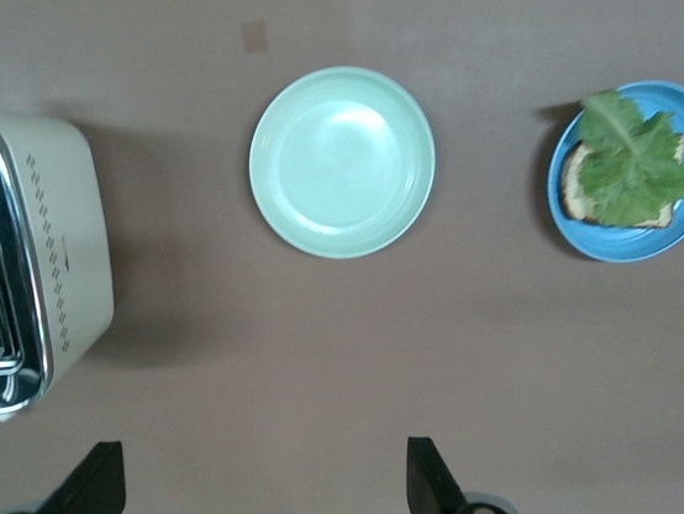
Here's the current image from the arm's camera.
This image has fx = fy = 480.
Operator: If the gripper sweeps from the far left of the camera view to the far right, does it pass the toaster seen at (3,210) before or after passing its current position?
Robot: before
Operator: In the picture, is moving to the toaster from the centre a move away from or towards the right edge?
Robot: away from
